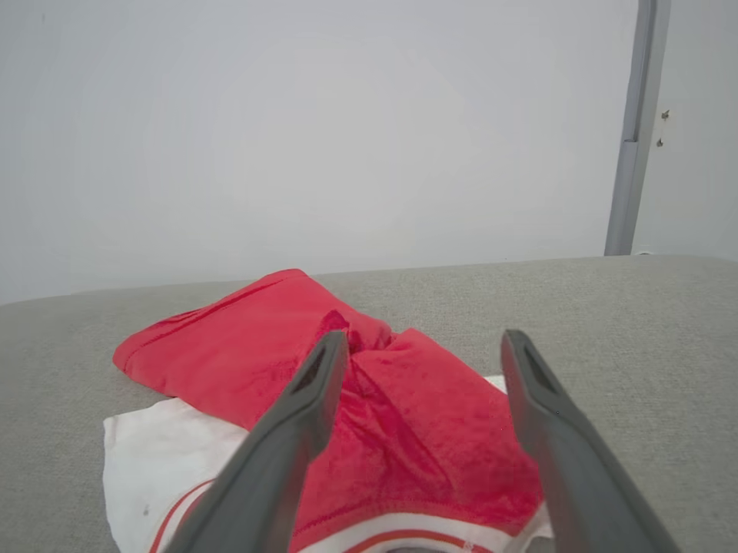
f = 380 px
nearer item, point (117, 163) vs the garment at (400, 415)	garment at (400, 415)
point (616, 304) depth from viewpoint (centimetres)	31.3
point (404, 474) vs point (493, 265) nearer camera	point (404, 474)
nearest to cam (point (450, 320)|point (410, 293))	point (450, 320)
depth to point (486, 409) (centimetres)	16.8
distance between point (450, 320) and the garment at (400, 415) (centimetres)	15.9
